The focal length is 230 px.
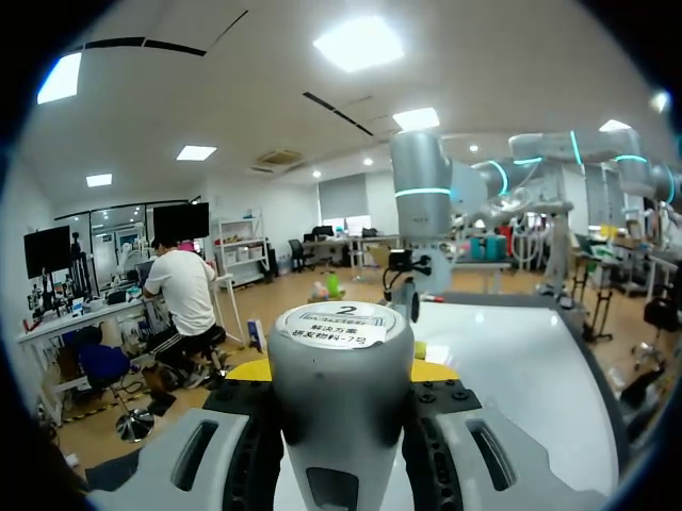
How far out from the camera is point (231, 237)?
172.73 inches

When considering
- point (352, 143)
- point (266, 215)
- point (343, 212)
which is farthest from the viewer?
point (343, 212)

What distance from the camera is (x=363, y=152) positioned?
4.160m

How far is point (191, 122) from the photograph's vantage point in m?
1.933

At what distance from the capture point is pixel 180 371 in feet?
4.084

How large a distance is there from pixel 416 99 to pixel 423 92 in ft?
0.667

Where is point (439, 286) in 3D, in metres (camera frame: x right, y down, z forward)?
(0.157, 0.040, 0.358)

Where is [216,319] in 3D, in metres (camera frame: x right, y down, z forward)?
(-1.484, 0.646, 2.223)

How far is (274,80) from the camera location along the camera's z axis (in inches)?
64.43

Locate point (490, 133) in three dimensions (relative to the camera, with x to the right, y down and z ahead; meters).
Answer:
(2.474, -2.237, 2.812)

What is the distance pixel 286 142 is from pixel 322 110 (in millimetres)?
1109

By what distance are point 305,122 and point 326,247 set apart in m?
3.439

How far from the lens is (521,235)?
3.548m

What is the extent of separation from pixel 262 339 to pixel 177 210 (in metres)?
1.517

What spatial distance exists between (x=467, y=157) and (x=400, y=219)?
5.055 metres

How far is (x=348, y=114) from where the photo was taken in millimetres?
2627

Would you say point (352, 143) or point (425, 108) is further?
point (352, 143)

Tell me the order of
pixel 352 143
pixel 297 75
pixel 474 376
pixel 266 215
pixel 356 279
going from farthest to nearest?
pixel 266 215 → pixel 356 279 → pixel 352 143 → pixel 297 75 → pixel 474 376

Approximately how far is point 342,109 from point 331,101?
25.1 centimetres

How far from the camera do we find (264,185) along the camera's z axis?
5038 millimetres

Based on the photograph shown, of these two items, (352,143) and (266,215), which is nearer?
(352,143)

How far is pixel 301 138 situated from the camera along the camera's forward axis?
3.274m

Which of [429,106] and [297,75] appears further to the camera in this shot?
[429,106]
